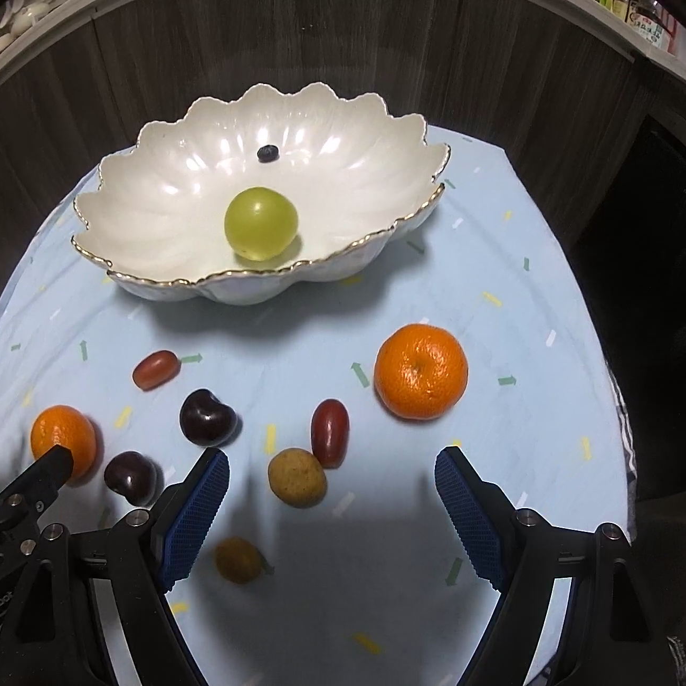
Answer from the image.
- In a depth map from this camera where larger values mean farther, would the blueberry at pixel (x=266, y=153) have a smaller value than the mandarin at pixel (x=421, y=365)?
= no
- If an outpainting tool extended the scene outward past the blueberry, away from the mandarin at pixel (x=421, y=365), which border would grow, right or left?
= left
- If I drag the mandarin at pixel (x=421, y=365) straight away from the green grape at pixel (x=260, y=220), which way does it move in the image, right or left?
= right
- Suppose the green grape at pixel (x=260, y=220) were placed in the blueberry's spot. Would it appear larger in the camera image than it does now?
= no
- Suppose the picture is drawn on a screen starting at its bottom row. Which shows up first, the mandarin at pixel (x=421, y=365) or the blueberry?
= the mandarin
